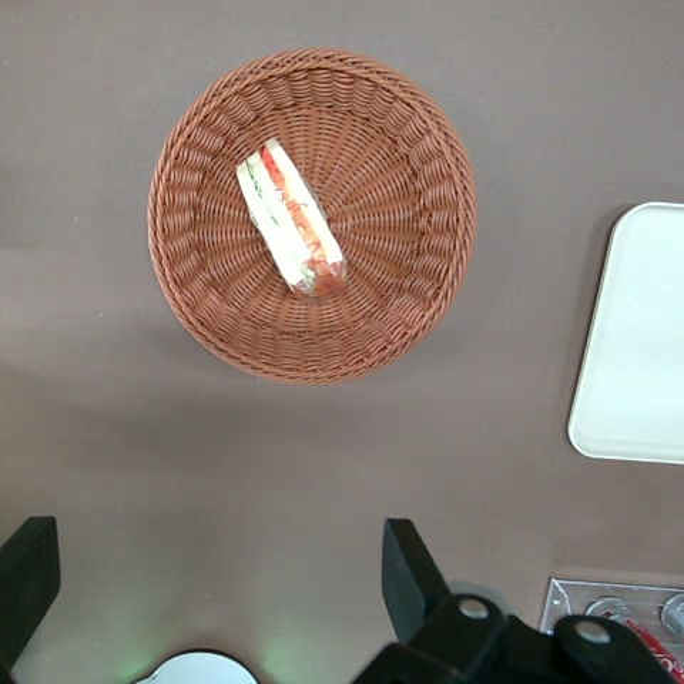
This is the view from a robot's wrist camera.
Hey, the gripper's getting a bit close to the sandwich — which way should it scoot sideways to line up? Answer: Right
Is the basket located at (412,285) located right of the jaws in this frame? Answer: Yes
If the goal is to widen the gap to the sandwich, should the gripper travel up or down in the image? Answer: Down
